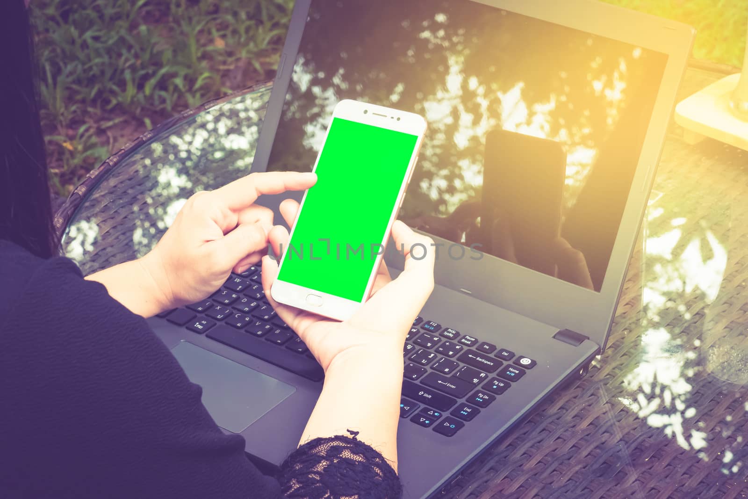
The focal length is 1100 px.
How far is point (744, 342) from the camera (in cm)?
81.5
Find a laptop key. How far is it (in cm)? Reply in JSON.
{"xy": [266, 352], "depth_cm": 81.9}
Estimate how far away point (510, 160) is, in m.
0.85
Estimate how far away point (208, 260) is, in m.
0.79
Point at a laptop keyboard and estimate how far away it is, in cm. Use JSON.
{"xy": [428, 353], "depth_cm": 80.5}
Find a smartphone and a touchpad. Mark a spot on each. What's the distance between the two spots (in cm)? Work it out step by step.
Smartphone: pixel (349, 209), depth: about 81.2 cm
Touchpad: pixel (231, 387), depth: about 79.2 cm
Gap across the image: about 15.5 cm
Depth gap = 81.2 - 79.2 = 2.0 cm
Total distance = sqrt(gap across the image^2 + depth gap^2) = sqrt(15.5^2 + 2.0^2) = 15.6 cm
